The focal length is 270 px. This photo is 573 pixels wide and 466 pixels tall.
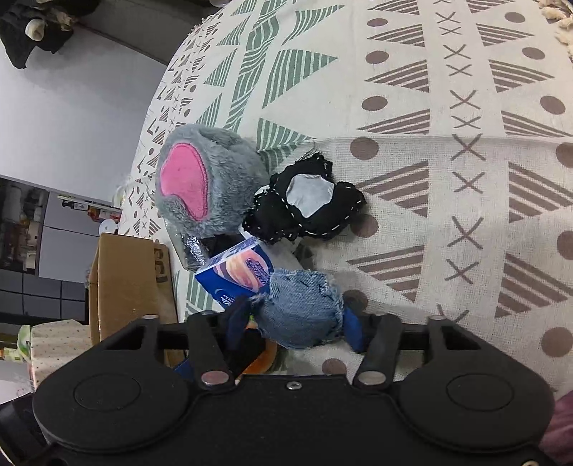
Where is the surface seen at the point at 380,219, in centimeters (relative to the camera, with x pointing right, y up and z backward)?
(4.9, 0.9, -14.7)

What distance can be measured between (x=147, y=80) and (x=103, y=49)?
38.1 centimetres

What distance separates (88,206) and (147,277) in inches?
61.27

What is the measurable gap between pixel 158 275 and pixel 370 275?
0.837ft

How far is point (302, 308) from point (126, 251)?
0.846ft

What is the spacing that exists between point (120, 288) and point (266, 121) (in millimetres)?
231

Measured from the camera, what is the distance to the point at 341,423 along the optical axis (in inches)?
1.69

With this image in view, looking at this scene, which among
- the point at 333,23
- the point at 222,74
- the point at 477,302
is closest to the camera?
the point at 477,302

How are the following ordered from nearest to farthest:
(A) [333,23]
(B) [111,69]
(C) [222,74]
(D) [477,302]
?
(D) [477,302] → (A) [333,23] → (C) [222,74] → (B) [111,69]

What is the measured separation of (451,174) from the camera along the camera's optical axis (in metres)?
0.121

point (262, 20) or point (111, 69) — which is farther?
point (111, 69)

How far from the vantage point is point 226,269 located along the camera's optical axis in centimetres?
16.0

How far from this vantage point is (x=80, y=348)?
24.28 inches

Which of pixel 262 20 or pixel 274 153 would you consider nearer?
pixel 274 153

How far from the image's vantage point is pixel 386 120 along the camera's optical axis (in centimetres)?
14.9

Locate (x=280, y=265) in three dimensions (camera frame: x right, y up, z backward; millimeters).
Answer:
(-7, -16, -150)

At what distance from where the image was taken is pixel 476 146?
0.361 feet

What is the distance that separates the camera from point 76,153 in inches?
38.95

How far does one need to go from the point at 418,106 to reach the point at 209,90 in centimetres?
30.5

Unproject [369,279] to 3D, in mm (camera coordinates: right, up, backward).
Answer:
(43, -24, -147)

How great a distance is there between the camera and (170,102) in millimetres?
424

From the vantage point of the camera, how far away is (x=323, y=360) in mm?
152

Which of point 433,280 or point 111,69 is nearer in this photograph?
point 433,280
